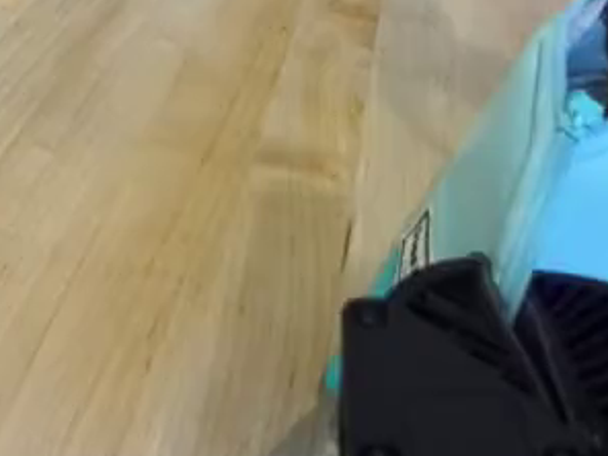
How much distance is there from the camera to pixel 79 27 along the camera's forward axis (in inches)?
14.26

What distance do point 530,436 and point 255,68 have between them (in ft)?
0.946

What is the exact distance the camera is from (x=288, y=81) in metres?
0.371

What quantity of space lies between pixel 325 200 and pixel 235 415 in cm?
10.9

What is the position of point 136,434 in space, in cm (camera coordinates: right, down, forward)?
(-5.0, 6.2, 22.9)

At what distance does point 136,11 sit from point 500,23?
0.224 m

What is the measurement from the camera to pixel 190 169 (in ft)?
1.023

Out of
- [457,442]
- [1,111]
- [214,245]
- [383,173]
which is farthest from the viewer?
[383,173]

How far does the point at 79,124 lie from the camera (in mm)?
317

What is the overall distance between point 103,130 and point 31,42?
67 mm

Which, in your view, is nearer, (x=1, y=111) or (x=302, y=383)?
(x=302, y=383)

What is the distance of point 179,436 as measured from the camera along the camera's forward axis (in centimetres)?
23.2

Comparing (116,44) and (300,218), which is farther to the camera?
(116,44)

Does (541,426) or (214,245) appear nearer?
(541,426)

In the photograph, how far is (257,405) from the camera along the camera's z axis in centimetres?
24.5

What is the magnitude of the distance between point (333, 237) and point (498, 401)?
0.188 metres

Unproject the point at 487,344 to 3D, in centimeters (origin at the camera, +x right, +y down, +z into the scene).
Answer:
(3.4, 2.1, 13.8)

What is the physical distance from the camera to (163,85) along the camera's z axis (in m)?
0.347

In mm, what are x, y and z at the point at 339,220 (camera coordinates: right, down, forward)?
(15, -3, 311)

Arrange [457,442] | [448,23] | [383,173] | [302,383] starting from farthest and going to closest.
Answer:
[448,23] > [383,173] > [302,383] > [457,442]

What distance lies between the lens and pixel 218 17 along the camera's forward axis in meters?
0.397

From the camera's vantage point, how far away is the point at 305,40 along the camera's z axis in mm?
399
